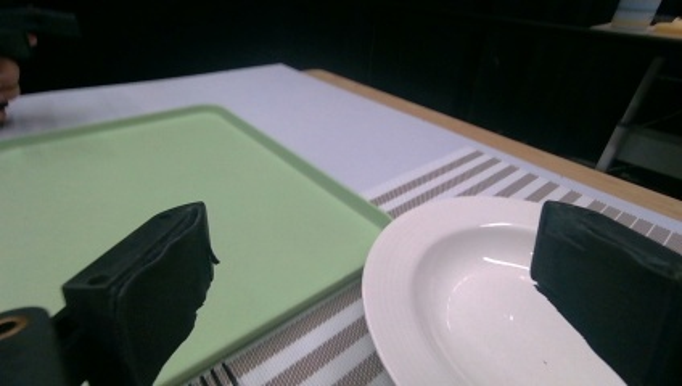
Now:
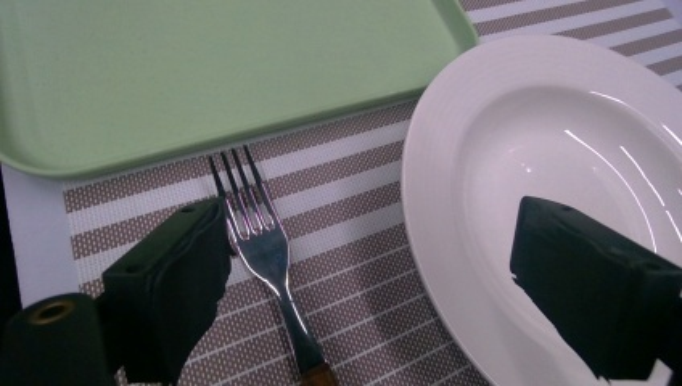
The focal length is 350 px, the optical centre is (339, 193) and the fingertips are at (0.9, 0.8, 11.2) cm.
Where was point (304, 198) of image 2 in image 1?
out of view
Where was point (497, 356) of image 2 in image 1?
out of view
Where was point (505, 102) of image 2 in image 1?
[432, 253]
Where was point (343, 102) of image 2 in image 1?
[303, 296]
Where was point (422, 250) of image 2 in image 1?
out of view
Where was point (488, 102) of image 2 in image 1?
[417, 256]
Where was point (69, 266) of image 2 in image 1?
out of view
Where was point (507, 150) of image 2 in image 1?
[452, 290]
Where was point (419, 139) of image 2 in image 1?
[374, 298]
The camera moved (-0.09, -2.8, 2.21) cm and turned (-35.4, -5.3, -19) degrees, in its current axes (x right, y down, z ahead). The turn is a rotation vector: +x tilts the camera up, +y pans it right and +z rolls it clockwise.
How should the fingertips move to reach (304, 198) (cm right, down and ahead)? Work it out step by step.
In image 1: out of view, so can't triangulate
Depth: about 18.1 cm
Right of the camera = (x - centre x) * depth / focal length = (304 - 339) * 18.1 / 350 = -1.8 cm
Down from the camera = (y - centre y) * depth / focal length = (198 - 193) * 18.1 / 350 = 0.3 cm
Offset = (right, down, depth) - fingertips = (-1.8, 0.3, 18.1) - (0.9, 0.8, 11.2) = (-2.7, -0.5, 6.9) cm
Between the fingers? no
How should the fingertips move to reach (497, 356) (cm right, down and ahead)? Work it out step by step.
In image 1: out of view, so can't triangulate
Depth: about 14.0 cm
Right of the camera = (x - centre x) * depth / focal length = (497 - 339) * 14.0 / 350 = 6.3 cm
Down from the camera = (y - centre y) * depth / focal length = (356 - 193) * 14.0 / 350 = 6.5 cm
Offset = (right, down, depth) - fingertips = (6.3, 6.5, 14.0) - (0.9, 0.8, 11.2) = (5.4, 5.7, 2.8) cm
Between the fingers? no
